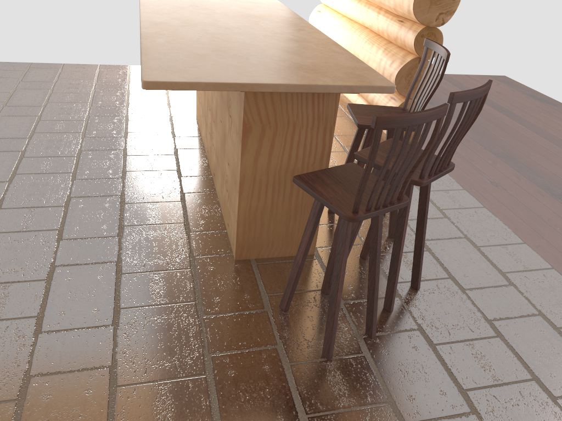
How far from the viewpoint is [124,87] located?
5.75 m

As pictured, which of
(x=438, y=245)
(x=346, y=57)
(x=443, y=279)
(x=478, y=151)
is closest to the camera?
(x=346, y=57)

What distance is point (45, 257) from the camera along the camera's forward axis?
117 inches

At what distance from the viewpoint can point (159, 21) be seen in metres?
3.10

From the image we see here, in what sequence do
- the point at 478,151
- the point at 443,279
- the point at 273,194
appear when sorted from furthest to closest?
the point at 478,151, the point at 443,279, the point at 273,194

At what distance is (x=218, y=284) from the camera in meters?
2.90

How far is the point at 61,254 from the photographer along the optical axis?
3.00 m

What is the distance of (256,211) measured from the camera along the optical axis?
296 centimetres

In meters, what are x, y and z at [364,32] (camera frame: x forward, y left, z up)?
(5.57, -0.95, 2.04)

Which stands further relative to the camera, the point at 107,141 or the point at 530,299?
the point at 107,141

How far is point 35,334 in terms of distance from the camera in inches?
96.1

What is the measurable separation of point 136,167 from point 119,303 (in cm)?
167

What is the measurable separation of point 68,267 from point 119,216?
60 centimetres

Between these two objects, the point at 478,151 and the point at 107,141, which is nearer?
the point at 107,141

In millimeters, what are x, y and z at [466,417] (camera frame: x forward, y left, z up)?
(2260, -863, -964)

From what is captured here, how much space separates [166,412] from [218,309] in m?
0.69

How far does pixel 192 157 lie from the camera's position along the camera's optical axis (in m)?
4.33

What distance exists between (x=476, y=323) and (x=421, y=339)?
1.28ft

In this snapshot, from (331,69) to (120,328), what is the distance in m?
1.73

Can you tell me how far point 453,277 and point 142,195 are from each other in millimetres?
2299

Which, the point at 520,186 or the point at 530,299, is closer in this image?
the point at 530,299

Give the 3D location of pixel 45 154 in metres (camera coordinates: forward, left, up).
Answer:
(4.11, 1.99, 0.48)

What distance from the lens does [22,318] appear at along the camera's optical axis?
8.27 feet
